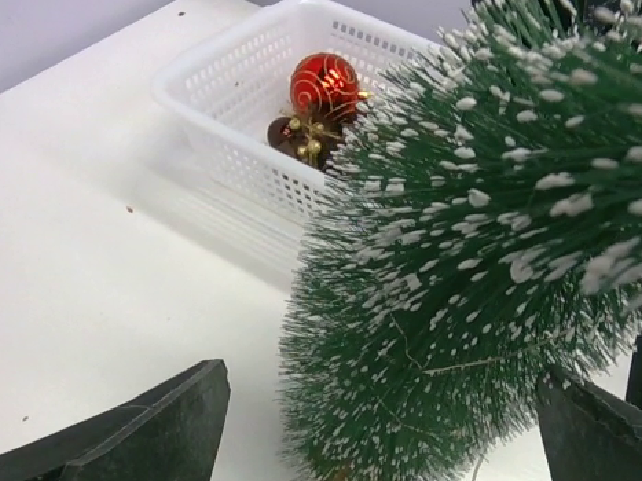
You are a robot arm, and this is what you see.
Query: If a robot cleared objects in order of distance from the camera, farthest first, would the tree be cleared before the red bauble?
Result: no
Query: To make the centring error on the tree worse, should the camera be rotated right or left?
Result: left
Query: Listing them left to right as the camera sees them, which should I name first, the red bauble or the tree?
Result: the red bauble
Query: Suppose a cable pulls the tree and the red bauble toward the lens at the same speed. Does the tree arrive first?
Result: yes
